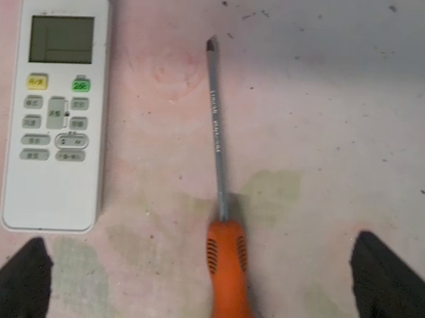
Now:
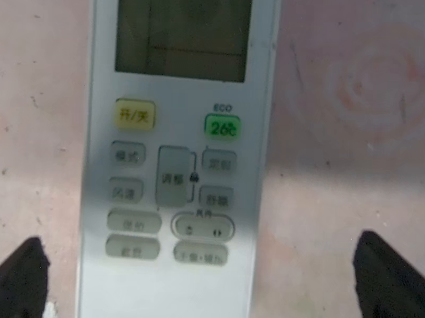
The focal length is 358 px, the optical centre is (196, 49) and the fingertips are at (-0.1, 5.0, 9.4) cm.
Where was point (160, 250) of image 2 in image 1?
[49, 155]
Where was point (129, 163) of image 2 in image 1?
[34, 107]
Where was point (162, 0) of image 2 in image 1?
[52, 27]
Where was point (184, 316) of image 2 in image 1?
[62, 194]
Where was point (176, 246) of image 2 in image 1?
[57, 152]
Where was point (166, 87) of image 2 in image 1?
[53, 68]
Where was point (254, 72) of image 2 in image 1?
[96, 58]
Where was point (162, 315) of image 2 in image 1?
[50, 194]
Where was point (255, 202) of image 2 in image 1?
[99, 126]
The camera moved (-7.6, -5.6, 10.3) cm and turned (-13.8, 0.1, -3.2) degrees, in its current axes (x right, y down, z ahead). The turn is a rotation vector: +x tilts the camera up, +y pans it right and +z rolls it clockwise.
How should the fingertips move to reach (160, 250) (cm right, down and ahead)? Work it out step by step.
Same point in image 1: (49, 155)
Lens distortion: small
With the camera's turn undone = (49, 155) rotated by (13.8, -0.1, 3.2) degrees = (51, 58)
Parallax in y = 58 - 250 = -192 px
Pixels from centre = 58 - 49 = 9 px
Depth = (focal length * move down - pixels from centre * move ahead) / parallax = (358 * (-5.6) - 9 * 10.3) / (-192) = (-2004.8 - 92.7) / (-192) = -2097.5 / (-192) = 10.9 cm
Right of the camera: about -1.1 cm
Down from the camera: about 5.7 cm
From the fingertips = (right, down, depth) - fingertips = (-1.1, 5.7, 10.9) - (-0.1, 5.0, 9.4) = (-1.0, 0.7, 1.5) cm
Between the fingers? maybe
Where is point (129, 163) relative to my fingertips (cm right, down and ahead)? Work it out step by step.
Same point in image 1: (34, 107)
Lens distortion: small
With the camera's turn undone = (34, 107) rotated by (13.8, -0.1, 3.2) degrees = (34, 11)
Parallax in y = 11 - 163 = -152 px
Pixels from centre = 11 - 49 = -38 px
Depth = (focal length * move down - pixels from centre * move ahead) / parallax = (358 * (-5.6) - (-38) * 10.3) / (-152) = (-2004.8 - (-391.4)) / (-152) = -1613.4 / (-152) = 10.6 cm
Right of the camera: about -2.0 cm
Down from the camera: about 3.2 cm
From the fingertips = (right, down, depth) - fingertips = (-2.0, 3.2, 10.6) - (-0.1, 5.0, 9.4) = (-1.9, -1.8, 1.2) cm
Between the fingers? no
